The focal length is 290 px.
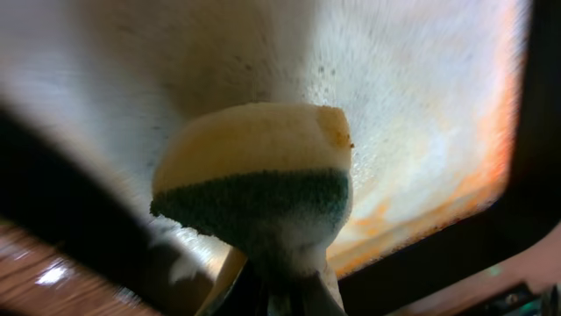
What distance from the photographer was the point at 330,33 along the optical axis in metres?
0.100

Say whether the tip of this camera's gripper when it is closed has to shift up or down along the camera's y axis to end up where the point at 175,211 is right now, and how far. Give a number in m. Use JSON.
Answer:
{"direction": "up", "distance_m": 0.020}

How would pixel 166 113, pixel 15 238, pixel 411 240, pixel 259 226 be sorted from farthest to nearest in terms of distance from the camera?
pixel 411 240, pixel 15 238, pixel 166 113, pixel 259 226

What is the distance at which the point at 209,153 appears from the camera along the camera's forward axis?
79mm

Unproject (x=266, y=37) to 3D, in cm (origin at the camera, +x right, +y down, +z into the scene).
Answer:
(-0.4, -4.0, 9.5)

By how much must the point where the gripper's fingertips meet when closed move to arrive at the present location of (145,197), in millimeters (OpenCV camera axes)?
(-55, -18, 24)

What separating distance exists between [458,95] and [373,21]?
5.8cm

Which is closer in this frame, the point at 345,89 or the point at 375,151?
the point at 345,89

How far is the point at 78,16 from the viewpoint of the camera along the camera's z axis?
8.0cm

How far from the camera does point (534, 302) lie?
29.4cm

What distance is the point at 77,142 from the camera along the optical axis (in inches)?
3.88

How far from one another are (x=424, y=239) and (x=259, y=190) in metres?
0.148

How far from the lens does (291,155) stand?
0.077 m

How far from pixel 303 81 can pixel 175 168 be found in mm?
57

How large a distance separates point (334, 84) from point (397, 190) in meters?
0.076

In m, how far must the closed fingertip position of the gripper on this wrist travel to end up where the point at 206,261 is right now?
0.067

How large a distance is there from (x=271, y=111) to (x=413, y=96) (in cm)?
7.2

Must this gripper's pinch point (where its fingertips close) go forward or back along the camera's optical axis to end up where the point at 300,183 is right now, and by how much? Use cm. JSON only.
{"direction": "back", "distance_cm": 1.9}

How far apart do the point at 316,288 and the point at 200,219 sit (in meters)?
0.034

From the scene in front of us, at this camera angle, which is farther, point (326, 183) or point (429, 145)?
point (429, 145)

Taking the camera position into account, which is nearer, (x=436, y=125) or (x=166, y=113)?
(x=166, y=113)

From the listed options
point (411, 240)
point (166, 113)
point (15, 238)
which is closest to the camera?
point (166, 113)

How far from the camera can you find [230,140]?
0.260 feet

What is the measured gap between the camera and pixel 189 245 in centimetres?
13.8

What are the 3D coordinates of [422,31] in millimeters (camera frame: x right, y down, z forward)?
(55, -48, 107)

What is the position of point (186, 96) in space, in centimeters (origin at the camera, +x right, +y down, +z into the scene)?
(-3.2, -2.1, 10.0)

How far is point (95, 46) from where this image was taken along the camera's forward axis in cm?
8.5
